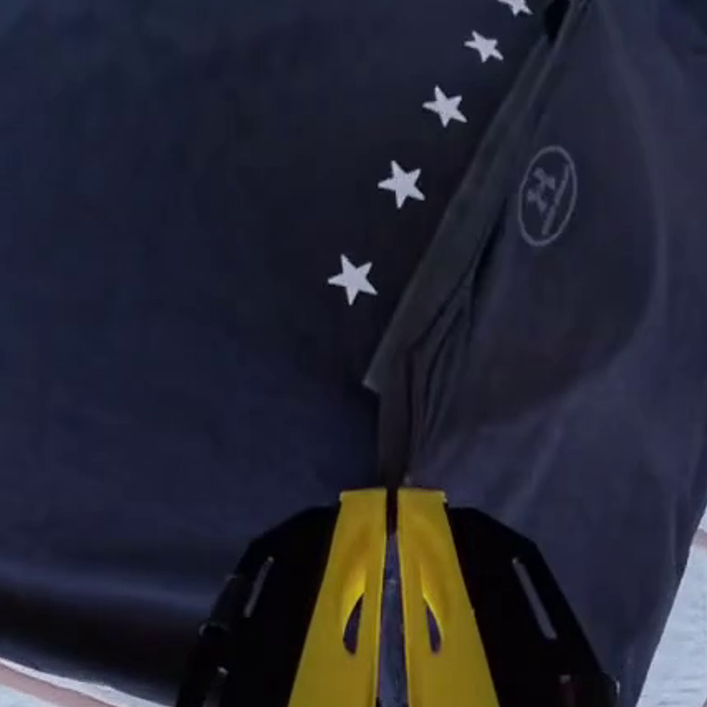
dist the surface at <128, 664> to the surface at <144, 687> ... 1.2 cm
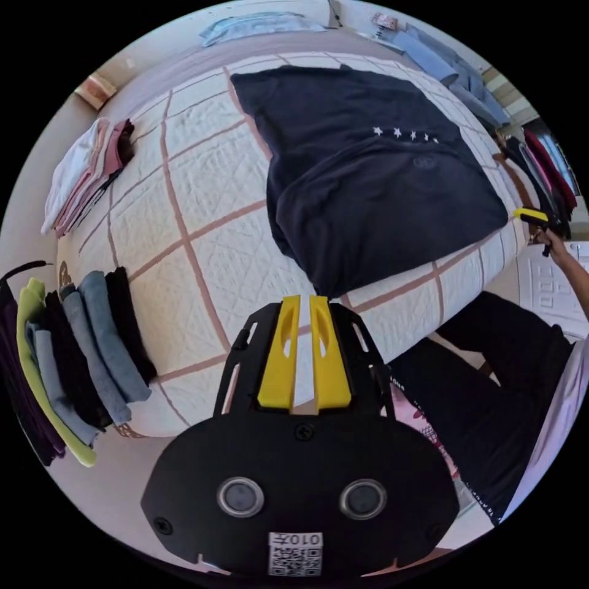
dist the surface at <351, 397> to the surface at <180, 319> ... 24.0 cm
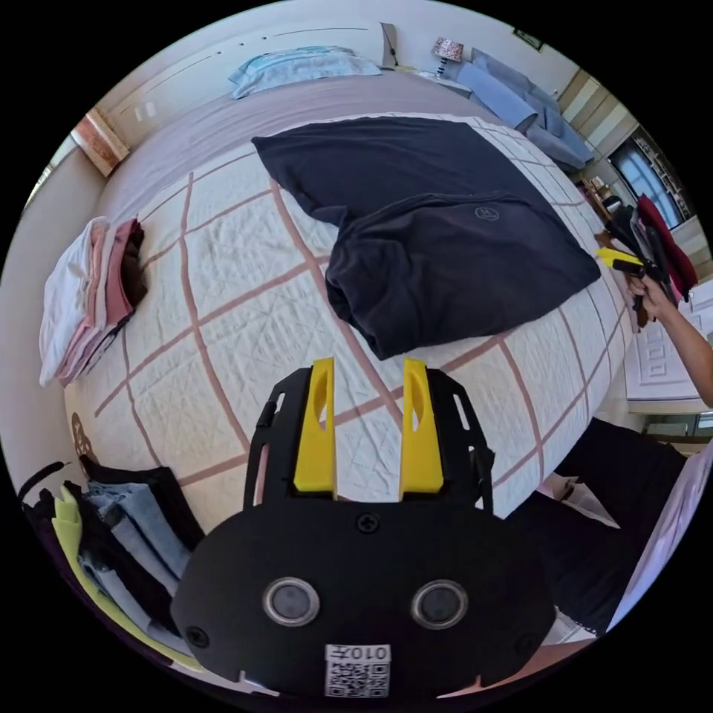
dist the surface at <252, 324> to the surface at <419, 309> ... 18.2 cm
